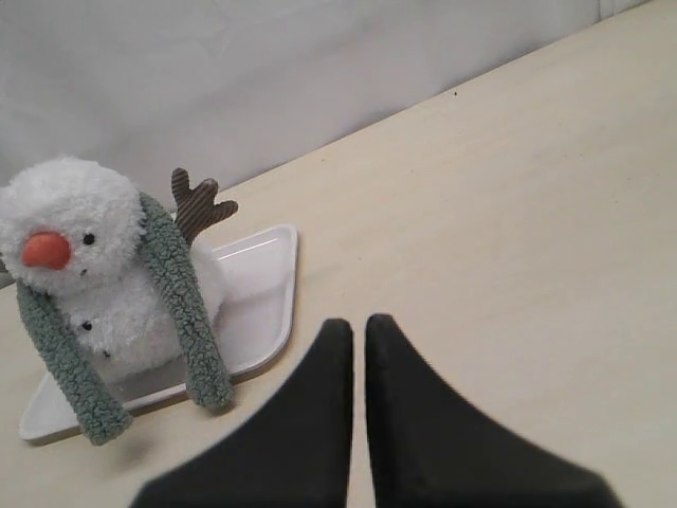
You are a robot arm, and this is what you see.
(1) What's the spatial distance between the tray near [266, 302] and the snowman near [69, 202]? Round it. Don't use digits.
Solution: eighteen centimetres
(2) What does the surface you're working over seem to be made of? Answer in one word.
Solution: Wood
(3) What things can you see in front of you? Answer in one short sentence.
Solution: I can see a plush snowman with a scarf on a white tray, a pale table and my dark gripper fingers.
(4) Estimate the camera's range to the spot at [79, 98]. Round it. Don't use digits.
Solution: sixty-five centimetres
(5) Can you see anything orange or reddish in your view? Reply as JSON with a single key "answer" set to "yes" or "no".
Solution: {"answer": "yes"}
(6) How far is the tray near [266, 302] from where the picture was taken? Round it. Don't use digits.
Solution: forty-seven centimetres
(7) What's the depth of the snowman near [69, 202] in this frame? Round it. Don't use digits.
Solution: thirty-six centimetres
